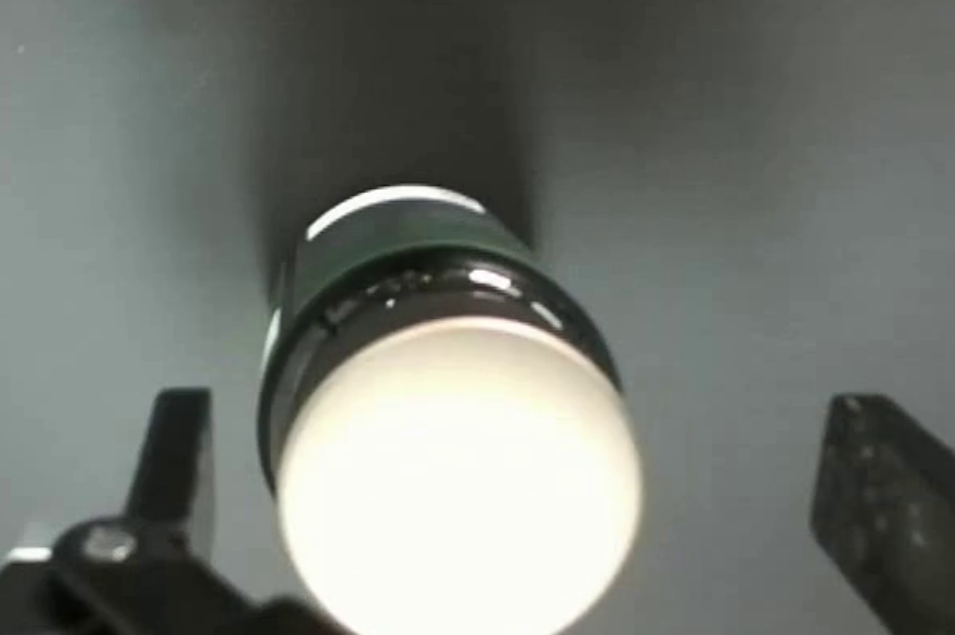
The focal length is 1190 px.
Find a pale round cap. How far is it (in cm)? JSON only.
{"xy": [459, 477], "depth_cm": 17.1}
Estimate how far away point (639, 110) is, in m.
0.274
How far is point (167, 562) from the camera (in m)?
0.114
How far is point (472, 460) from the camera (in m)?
0.170
